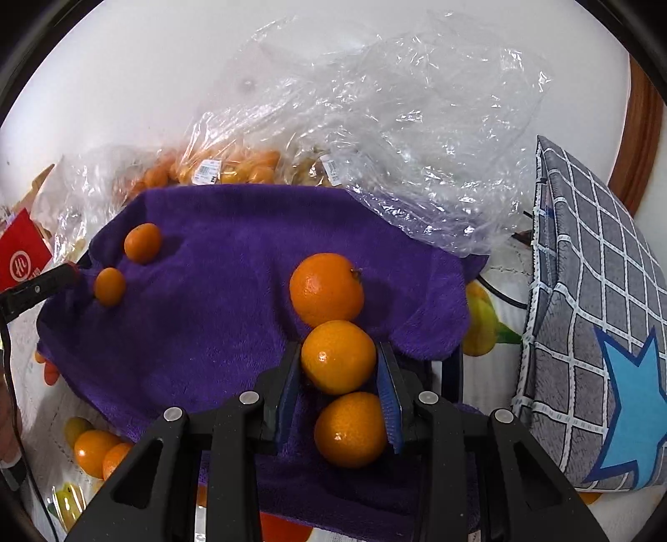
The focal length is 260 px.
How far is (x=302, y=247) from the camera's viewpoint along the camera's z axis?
196mm

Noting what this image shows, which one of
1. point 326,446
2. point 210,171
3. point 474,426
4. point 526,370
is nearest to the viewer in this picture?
point 474,426

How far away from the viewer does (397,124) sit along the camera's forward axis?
19.3 cm

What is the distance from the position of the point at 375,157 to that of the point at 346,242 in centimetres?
7.9

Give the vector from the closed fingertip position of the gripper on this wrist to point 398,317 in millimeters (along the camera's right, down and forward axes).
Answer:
(35, -17, 21)

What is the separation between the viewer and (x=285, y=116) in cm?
26.1

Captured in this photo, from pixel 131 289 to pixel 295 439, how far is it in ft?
0.610

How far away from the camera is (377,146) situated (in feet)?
0.653

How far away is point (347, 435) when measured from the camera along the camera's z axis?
0.088 m

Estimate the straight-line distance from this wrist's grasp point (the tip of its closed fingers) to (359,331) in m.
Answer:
0.023

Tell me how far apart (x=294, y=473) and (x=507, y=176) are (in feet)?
0.758

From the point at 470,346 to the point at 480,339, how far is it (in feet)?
0.035

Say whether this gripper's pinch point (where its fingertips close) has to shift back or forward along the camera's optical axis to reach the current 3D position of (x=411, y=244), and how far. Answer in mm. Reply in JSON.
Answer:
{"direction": "forward", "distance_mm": 38}

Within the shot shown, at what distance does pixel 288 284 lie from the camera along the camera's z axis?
0.171 meters

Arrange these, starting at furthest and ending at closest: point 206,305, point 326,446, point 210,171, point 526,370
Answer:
point 210,171, point 206,305, point 526,370, point 326,446

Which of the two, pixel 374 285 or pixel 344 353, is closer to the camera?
pixel 344 353

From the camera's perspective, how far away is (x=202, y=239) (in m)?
0.212

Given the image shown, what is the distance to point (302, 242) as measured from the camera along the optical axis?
0.200 meters

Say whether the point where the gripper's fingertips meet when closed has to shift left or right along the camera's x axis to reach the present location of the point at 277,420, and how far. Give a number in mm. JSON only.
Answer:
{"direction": "left", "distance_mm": 20}

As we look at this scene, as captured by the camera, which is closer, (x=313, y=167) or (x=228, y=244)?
(x=228, y=244)

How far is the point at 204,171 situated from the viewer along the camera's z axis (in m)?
0.274

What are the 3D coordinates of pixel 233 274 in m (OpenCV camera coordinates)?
(-0.078, -0.007, 0.181)

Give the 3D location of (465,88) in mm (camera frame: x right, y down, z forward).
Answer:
(89, -137, 124)

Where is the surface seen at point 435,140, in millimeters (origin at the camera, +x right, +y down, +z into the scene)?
(80, -119, 178)

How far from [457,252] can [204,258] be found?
19.1 centimetres

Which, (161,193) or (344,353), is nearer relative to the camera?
(344,353)

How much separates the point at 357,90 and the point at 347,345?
235 mm
